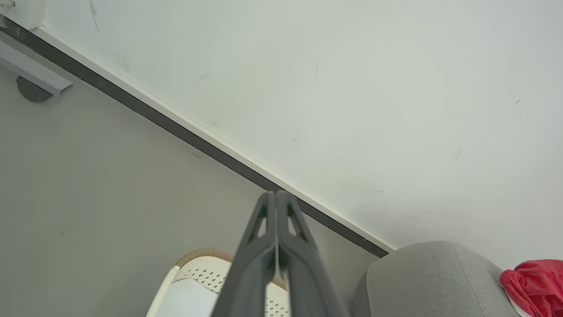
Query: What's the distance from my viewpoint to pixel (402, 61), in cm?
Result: Approx. 62 centimetres.
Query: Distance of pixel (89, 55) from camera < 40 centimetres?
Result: No.
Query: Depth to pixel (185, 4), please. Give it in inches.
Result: Approx. 23 inches.
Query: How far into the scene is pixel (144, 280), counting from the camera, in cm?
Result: Approx. 48 centimetres.
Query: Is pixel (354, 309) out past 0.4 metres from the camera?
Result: Yes.
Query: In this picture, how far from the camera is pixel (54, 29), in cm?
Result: Approx. 63 centimetres.
